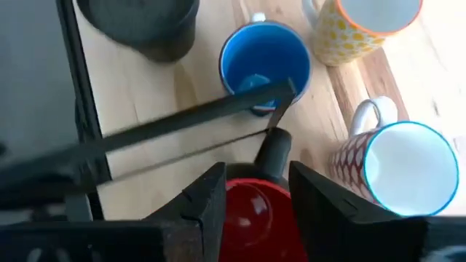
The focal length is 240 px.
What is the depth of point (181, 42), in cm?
27.2
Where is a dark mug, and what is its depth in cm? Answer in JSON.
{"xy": [151, 25], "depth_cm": 23.3}
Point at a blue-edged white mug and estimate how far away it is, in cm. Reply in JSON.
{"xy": [394, 163], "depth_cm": 21.2}
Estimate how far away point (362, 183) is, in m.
0.211
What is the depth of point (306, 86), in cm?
21.8
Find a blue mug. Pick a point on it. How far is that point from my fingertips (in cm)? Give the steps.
Where the fingertips would meet: pixel (260, 172), depth ≈ 10.9 cm
Blue mug: pixel (264, 54), depth ≈ 26.4 cm
Ahead = object depth - fingertip depth = 26.4 - 10.9 = 15.5 cm
Right of the fingertips ≈ 2.0 cm
Down from the fingertips ≈ -10.4 cm
Straight-line distance = sqrt(ahead^2 + right^2 + down^2) = sqrt(15.5^2 + 2.0^2 + (-10.4)^2) = 18.8 cm
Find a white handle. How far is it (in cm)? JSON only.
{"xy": [384, 105], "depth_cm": 22.6}
